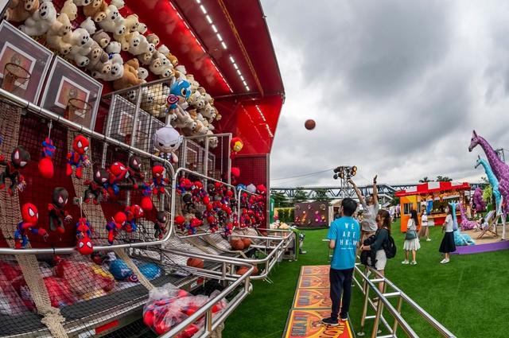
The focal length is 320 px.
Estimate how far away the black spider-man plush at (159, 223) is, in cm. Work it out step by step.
Opposite edges: (162, 210), (158, 238)
Physical size ~ 25.0 cm
Size in the image = sqrt((162 - 158)**2 + (238 - 210)**2) = 28 px
Depth = focal length * physical size / size in the image = 320 * 25.0 / 28 = 285.7 cm
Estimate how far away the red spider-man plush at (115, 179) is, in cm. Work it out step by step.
Opposite edges: (125, 165), (108, 192)
Physical size ~ 21.5 cm
Size in the image = sqrt((125 - 108)**2 + (192 - 165)**2) = 32 px
Depth = focal length * physical size / size in the image = 320 * 21.5 / 32 = 215.0 cm
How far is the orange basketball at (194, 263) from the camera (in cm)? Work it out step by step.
Opposite edges: (186, 261), (204, 264)
Physical size ~ 19.3 cm
Size in the image = sqrt((204 - 186)**2 + (264 - 261)**2) = 18 px
Depth = focal length * physical size / size in the image = 320 * 19.3 / 18 = 343.1 cm
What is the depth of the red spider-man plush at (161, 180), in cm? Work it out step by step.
Opposite edges: (157, 162), (162, 194)
Physical size ~ 27.8 cm
Size in the image = sqrt((162 - 157)**2 + (194 - 162)**2) = 32 px
Depth = focal length * physical size / size in the image = 320 * 27.8 / 32 = 278.0 cm
